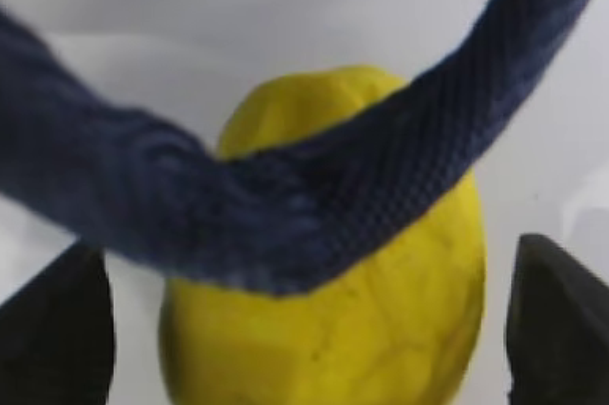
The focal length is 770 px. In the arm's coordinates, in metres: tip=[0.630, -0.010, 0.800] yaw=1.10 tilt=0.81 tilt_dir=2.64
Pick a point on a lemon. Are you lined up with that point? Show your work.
Lemon: at (308, 399)
Going straight down, the gripper lands at: (306, 289)
Error right in the image ≈ -0.002 m
Error up in the image ≈ -0.017 m
Image right, in the arm's axes = (cos(yaw), sin(yaw)) = (cos(1.10), sin(1.10)) = (0.454, 0.891)
Image up, in the arm's axes = (-sin(yaw), cos(yaw)) = (-0.891, 0.454)
Move = error right × image right + error up × image up = -0.002 × (0.454, 0.891) + (-0.017) × (-0.891, 0.454) = (0.014, -0.010) m
New position = tip + move = (0.630, -0.010) + (0.014, -0.010) = (0.644, -0.020) m
Length of the move = √(0.014² + (-0.010)²) = 0.017 m
Lined up (within 0.02 m)? 0.017 < 0.02, so yes
